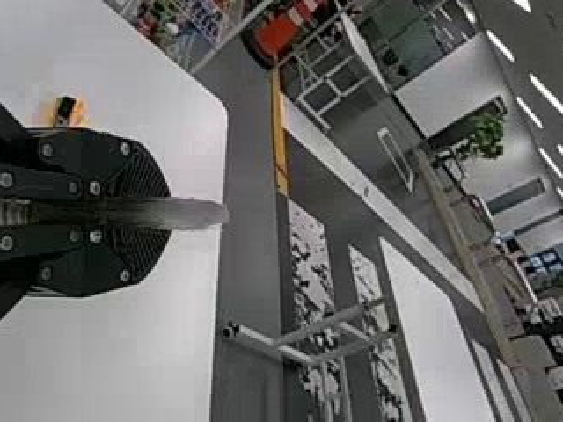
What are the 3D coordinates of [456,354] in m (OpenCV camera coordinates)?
(0.599, 0.492, 1.289)

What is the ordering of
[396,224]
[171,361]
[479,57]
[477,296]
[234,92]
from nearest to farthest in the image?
[171,361] < [234,92] < [396,224] < [477,296] < [479,57]

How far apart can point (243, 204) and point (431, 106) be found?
7.141 metres

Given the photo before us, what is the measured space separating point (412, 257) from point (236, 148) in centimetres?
259.2

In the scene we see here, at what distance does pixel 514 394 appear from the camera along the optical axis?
475.0 cm

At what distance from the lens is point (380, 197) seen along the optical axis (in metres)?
4.256

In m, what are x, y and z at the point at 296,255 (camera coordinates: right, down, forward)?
(0.088, 0.263, 2.248)

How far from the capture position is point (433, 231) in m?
5.576

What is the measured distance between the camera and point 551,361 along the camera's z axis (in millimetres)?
5034

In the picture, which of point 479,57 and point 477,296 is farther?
point 479,57

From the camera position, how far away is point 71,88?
0.536 meters

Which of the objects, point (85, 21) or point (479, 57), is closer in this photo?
point (85, 21)

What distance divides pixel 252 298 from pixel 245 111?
142.8 centimetres

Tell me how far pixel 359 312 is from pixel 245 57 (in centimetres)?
249.2

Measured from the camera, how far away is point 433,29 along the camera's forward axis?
722.8cm

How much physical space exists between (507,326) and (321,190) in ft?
14.923

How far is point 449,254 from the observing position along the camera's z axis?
220.59 inches

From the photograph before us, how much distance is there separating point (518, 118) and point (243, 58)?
7041 millimetres

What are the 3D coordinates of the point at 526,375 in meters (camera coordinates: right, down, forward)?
(3.576, 2.401, 5.443)

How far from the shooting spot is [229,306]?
1.636m

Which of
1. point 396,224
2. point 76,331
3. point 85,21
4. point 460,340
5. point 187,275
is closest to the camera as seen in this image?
point 76,331

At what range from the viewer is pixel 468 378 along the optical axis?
126.3 centimetres
